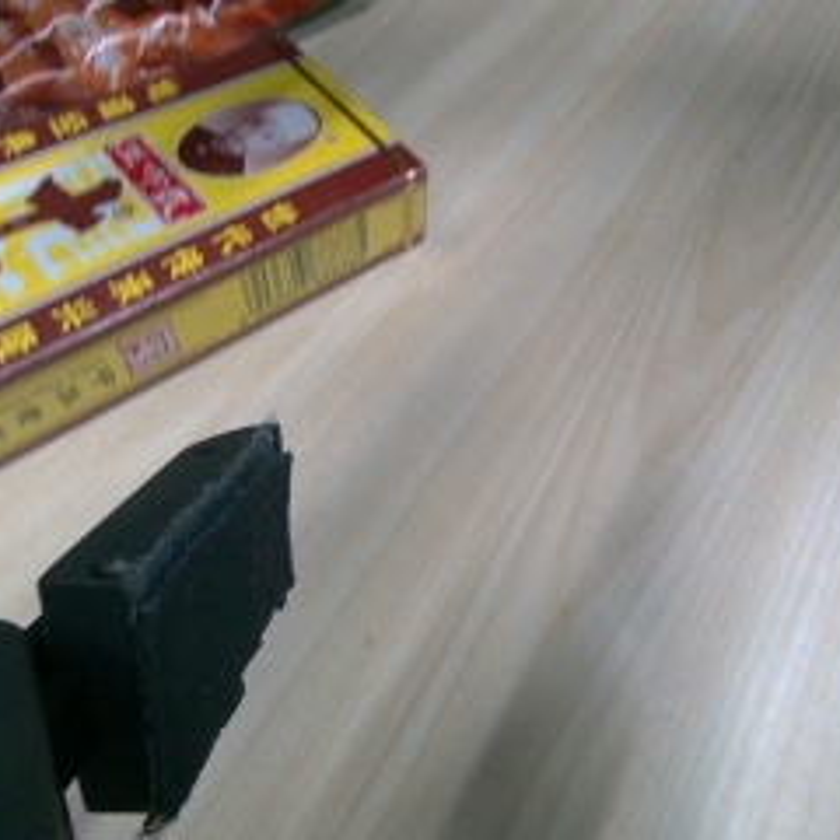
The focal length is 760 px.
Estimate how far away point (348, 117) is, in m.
0.175
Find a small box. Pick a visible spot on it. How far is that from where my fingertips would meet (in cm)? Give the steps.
Where the fingertips would meet: pixel (579, 471), depth ≈ 11.4 cm
Small box: pixel (15, 274), depth ≈ 14.2 cm
Ahead = object depth - fingertip depth = 14.2 - 11.4 = 2.8 cm
Right of the fingertips ≈ -10.3 cm
Down from the fingertips ≈ -3.5 cm
Straight-line distance = √(ahead² + right² + down²) = √(2.8² + (-10.3)² + (-3.5)²) = 11.2 cm
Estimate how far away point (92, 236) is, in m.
0.149
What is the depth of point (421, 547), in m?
0.151
